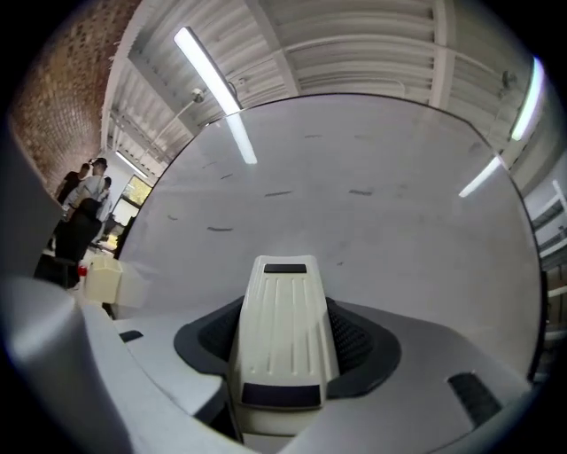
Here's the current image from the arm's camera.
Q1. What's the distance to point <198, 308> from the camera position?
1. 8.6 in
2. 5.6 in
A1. 2

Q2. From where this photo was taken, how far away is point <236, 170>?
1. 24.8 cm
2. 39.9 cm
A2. 1

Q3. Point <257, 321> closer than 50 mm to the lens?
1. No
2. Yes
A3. 1

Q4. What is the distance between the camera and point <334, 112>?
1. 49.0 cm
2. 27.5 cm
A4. 2

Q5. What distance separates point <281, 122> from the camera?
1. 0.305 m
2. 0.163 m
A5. 1

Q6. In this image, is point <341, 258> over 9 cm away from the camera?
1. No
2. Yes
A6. 2

